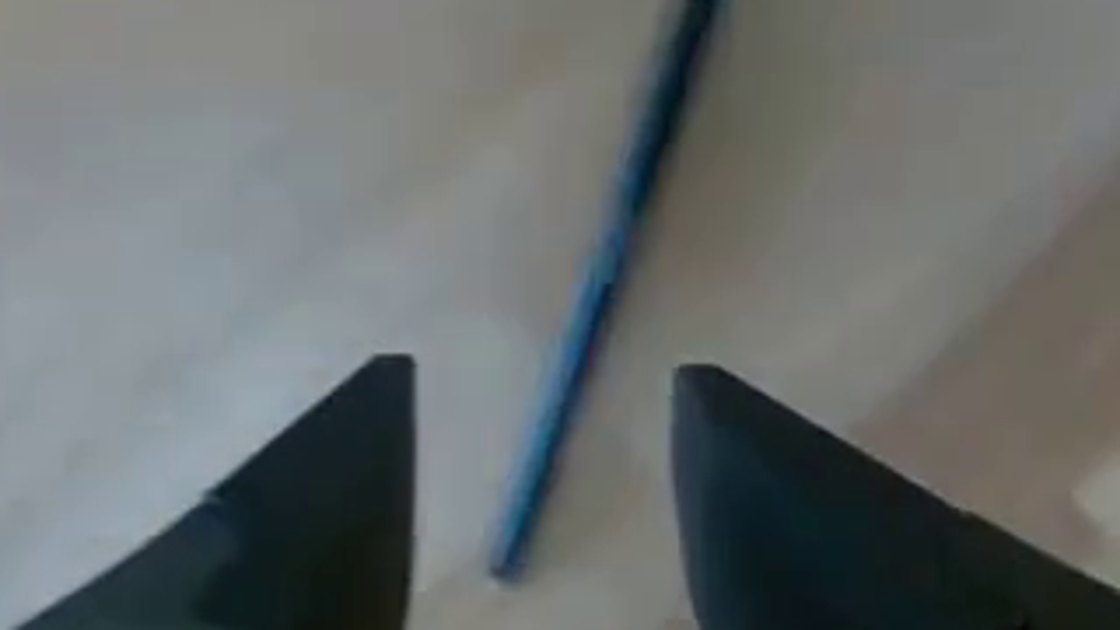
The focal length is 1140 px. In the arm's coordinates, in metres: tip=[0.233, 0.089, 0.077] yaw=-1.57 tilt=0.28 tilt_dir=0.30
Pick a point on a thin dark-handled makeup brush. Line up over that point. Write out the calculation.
Thin dark-handled makeup brush: pixel (628, 232)
Spot straight below the gripper: (568, 306)
Error right in the picture ≈ 0.010 m
Error up in the picture ≈ 0.013 m
Picture right, in the arm's axes = (cos(yaw), sin(yaw)) = (cos(-1.57), sin(-1.57)) = (0.001, -1.000)
Picture up, in the arm's axes = (-sin(yaw), cos(yaw)) = (1.000, 0.001)
Move = error right × picture right + error up × picture up = 0.010 × (0.001, -1.000) + 0.013 × (1.000, 0.001) = (0.013, -0.010) m
New position = tip + move = (0.233, 0.089) + (0.013, -0.010) = (0.246, 0.079) m
Distance to move = √(0.013² + (-0.010)²) = 0.016 m
Lined up already (within 0.02 m)? 0.016 < 0.02, so yes
